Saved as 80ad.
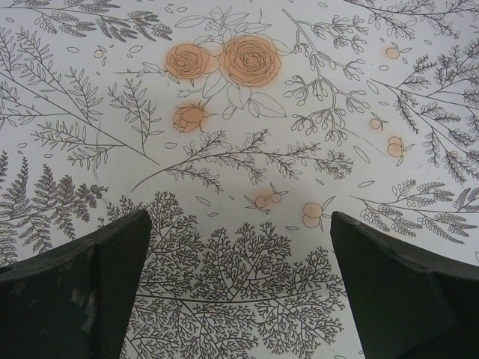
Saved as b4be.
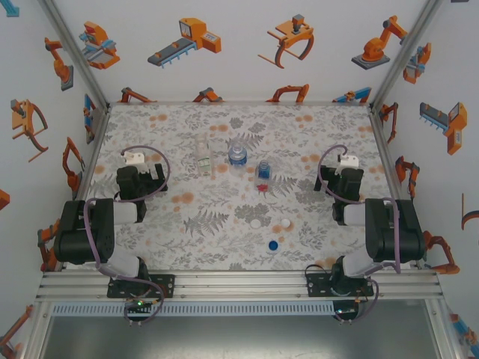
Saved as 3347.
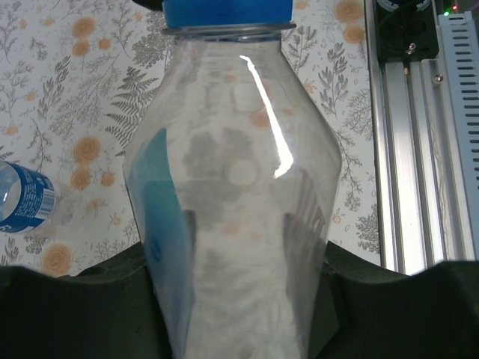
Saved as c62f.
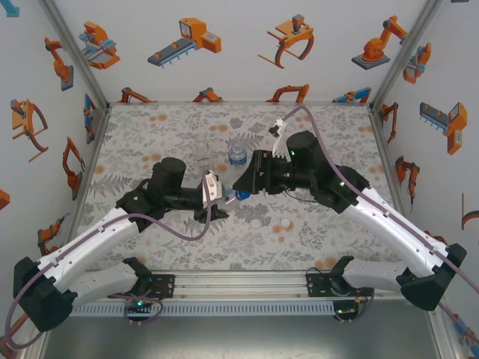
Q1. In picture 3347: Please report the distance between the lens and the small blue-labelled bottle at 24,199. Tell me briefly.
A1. I'd say 26.5 cm.

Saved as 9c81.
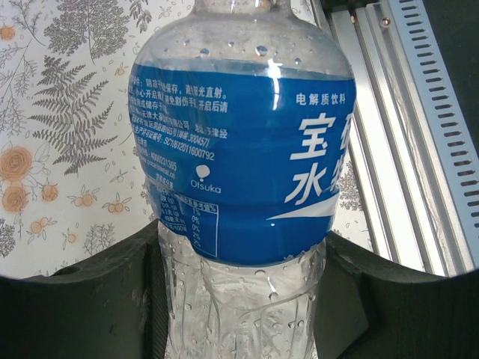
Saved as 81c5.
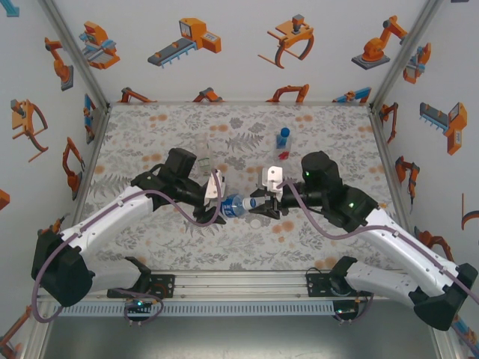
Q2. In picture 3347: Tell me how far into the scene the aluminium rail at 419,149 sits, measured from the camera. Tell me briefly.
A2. About 33.9 cm from the camera.

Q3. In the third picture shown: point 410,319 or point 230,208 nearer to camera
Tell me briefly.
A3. Closer: point 410,319

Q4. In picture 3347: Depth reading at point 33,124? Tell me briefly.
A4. About 42.1 cm.

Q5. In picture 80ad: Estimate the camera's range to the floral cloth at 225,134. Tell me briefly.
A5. The floral cloth at 225,134 sits about 18.0 cm away.

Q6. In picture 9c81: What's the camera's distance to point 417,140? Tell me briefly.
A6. Point 417,140 sits about 31.8 cm away.

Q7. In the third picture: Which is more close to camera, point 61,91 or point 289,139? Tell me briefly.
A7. Point 289,139, it seems.

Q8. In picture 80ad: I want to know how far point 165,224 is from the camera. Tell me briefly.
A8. Maybe 16.6 cm.

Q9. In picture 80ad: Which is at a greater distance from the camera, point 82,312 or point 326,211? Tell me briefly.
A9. Point 326,211 is farther.

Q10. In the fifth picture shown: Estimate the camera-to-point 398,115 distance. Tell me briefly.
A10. About 32.4 cm.

